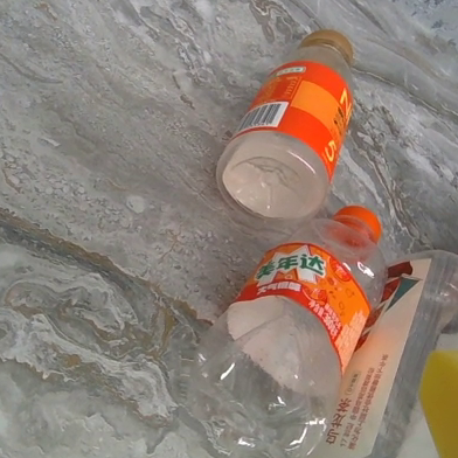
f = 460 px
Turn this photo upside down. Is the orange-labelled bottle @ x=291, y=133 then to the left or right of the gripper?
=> left
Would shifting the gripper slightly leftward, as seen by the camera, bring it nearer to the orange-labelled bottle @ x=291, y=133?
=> no
